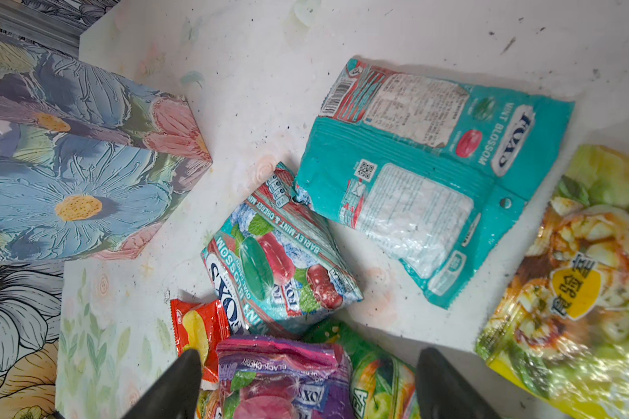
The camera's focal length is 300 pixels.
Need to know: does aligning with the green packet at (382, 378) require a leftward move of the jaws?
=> no
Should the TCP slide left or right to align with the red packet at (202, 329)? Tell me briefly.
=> My answer: left.
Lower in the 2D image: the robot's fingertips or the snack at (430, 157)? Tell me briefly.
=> The robot's fingertips are lower in the 2D image.
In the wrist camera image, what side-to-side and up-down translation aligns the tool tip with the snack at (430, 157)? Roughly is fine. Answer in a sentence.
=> Shift 7 cm right and 2 cm up.
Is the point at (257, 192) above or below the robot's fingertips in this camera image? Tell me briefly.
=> The point at (257, 192) appears above the robot's fingertips in the camera image.
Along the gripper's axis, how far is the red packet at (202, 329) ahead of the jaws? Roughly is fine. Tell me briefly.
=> About 15 cm.
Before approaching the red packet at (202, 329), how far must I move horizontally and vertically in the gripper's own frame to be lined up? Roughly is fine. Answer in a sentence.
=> Move the gripper 11 cm left and 17 cm down.
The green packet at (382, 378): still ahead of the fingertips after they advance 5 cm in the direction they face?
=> yes
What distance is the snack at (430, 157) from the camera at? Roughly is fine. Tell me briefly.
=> Around 19 cm.
